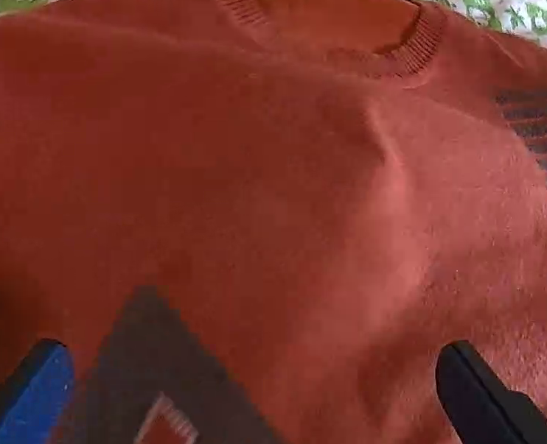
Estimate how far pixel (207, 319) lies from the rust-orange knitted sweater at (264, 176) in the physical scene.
Approximately 64 millimetres.
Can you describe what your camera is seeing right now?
A rust-red knitted sweater with dark patterned areas is spread out on a green and white surface, with gripper fingertips at the lower left and right edges.
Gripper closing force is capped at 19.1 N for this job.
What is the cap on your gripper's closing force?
My closing force is capped at 19.1 N.
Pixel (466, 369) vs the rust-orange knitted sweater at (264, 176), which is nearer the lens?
Pixel (466, 369).
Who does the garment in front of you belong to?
I can't tell who owns it from the photo.
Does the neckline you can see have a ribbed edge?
Yes, it's ribbed.
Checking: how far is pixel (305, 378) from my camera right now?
Approximately 154 millimetres.
